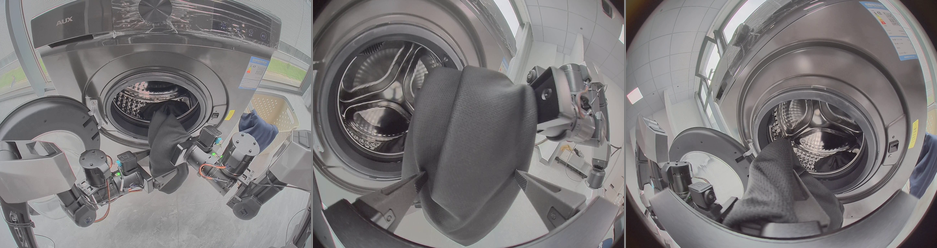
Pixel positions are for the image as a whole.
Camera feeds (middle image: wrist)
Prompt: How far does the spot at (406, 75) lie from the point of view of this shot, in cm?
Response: 31.5 centimetres

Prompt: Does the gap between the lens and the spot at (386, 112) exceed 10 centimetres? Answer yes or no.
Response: yes

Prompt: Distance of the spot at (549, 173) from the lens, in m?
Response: 1.010 metres

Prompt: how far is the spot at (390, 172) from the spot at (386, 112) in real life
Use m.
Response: 0.295 metres

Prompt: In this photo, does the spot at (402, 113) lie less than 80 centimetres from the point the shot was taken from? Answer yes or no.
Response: yes

